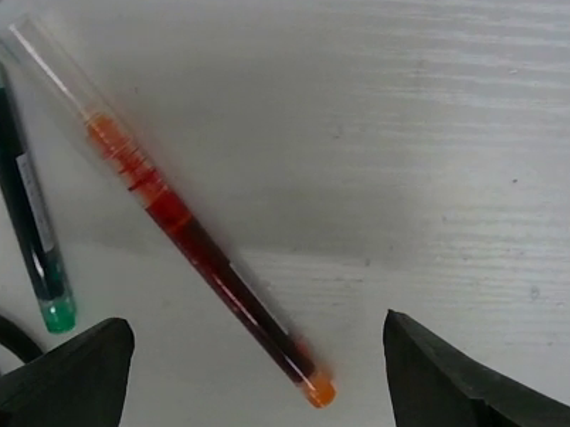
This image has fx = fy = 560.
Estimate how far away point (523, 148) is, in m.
0.145
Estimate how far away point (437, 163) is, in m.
0.149
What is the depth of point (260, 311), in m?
0.170
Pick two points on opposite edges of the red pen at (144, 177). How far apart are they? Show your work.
Physical size ≈ 14.1 cm
Edge pixels: (9, 27), (333, 387)
Size in pixels = √((333 − 9)² + (387 − 27)²) = 484 px
